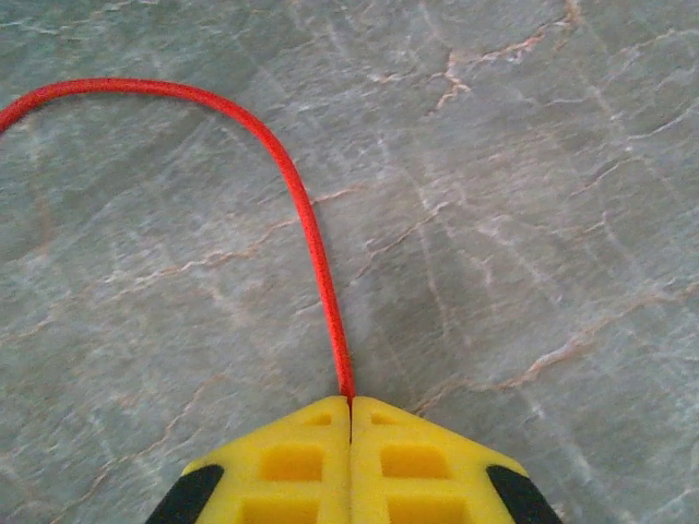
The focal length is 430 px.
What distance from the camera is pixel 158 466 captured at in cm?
10.0

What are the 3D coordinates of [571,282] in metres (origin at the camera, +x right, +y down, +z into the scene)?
(0.048, 0.005, 0.094)

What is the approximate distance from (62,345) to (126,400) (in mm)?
21

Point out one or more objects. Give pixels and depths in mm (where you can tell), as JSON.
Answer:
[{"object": "grey marbled table", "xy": [524, 197], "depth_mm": 96}, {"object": "red cable", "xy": [311, 234]}]

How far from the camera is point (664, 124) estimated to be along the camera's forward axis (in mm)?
94

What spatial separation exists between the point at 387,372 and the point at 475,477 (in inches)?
1.46

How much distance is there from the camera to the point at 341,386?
0.097m

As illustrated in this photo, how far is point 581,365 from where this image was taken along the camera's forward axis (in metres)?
0.092

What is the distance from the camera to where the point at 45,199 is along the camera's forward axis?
10.8cm

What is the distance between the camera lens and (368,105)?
10.1 cm

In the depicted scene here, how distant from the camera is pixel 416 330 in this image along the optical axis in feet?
0.316

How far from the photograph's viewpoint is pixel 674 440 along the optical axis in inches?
3.53

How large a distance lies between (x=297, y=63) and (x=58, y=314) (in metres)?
0.086

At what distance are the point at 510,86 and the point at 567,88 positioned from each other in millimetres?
13

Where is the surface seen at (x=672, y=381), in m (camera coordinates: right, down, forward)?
(0.068, 0.026, 0.090)
